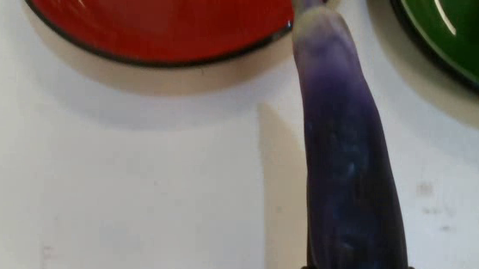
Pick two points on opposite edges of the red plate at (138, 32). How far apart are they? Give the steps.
Actual span ≈ 13.9 cm
Edges: (58, 33), (285, 33)
Span in pixels = 285 − 58 = 227 px
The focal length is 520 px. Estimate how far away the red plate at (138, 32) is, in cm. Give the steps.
Depth = focal length × actual span ÷ span in pixels = 520 × 13.9 ÷ 227 = 31.8 cm
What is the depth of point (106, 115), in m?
0.345
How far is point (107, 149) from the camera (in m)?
0.341
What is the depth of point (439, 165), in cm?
31.4
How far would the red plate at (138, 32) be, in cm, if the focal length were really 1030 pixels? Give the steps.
Depth = focal length × actual span ÷ span in pixels = 1030 × 13.9 ÷ 227 = 63.1 cm
